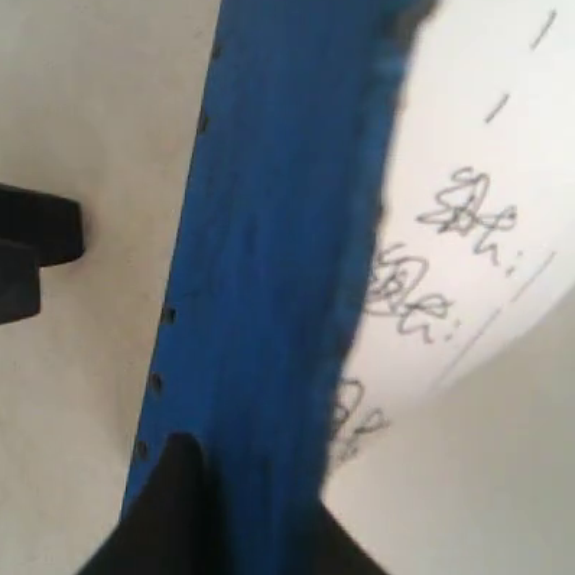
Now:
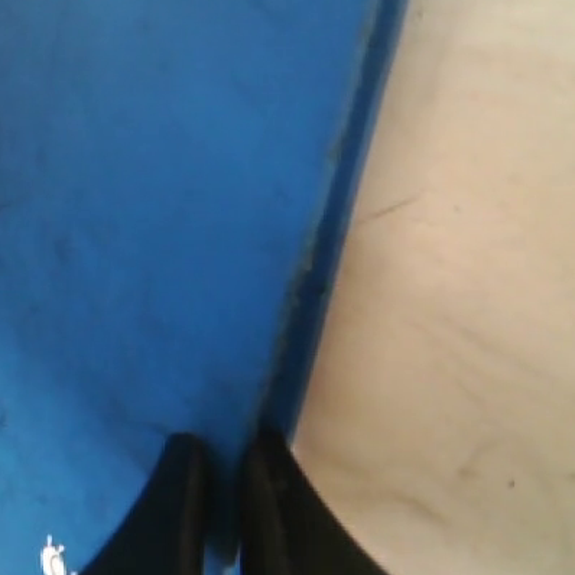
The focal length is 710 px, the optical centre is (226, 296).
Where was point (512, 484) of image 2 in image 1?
out of view
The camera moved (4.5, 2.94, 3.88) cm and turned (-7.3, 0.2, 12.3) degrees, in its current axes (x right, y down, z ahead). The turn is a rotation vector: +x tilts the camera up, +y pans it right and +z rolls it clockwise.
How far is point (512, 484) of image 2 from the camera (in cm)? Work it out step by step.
Same point in image 1: out of view, so can't triangulate
Estimated depth ≈ 9.4 cm
